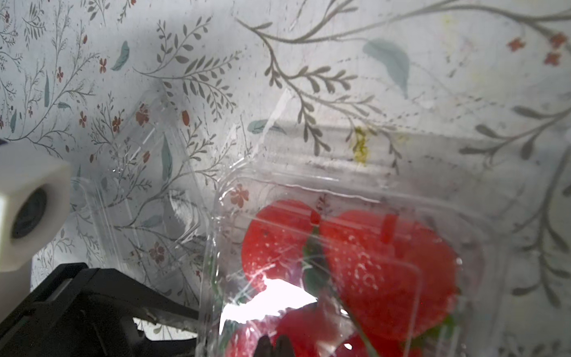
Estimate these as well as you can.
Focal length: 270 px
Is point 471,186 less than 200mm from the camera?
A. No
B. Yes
B
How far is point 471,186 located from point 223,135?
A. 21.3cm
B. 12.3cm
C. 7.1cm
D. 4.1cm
B
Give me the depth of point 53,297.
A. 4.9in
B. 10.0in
A
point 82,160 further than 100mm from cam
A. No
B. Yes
B
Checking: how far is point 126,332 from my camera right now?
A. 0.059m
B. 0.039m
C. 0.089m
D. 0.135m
D
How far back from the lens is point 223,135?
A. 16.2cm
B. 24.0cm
A
